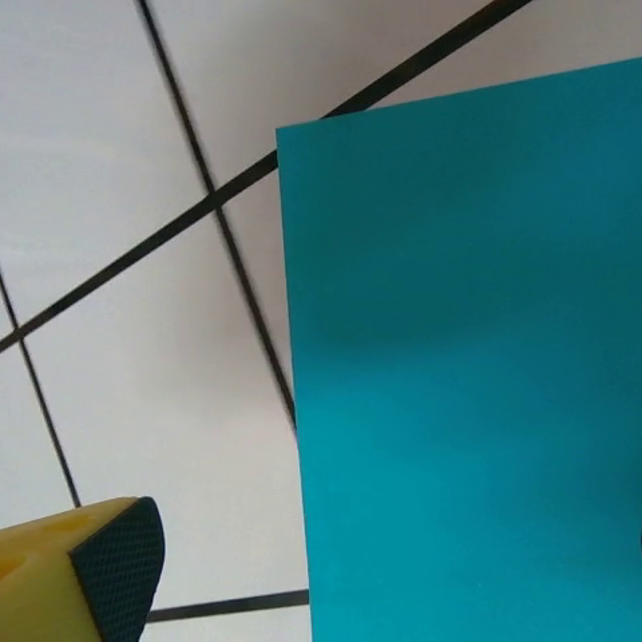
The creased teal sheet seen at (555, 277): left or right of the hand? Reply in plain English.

Relative to the end effector, the creased teal sheet falls on the right.

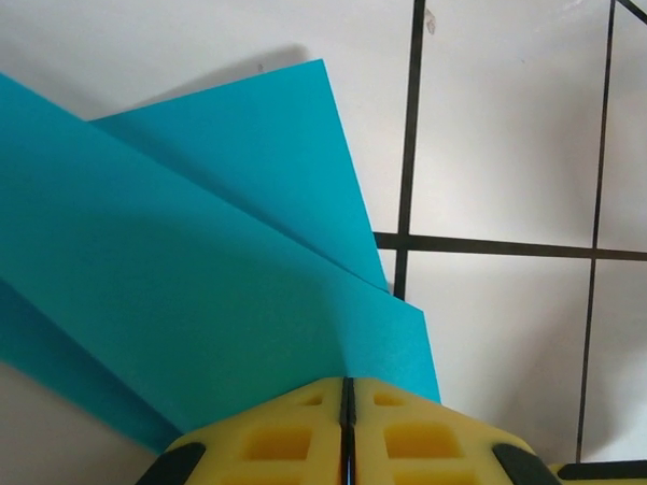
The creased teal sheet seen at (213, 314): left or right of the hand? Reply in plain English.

Relative to the end effector, the creased teal sheet seen at (213, 314) falls on the left.

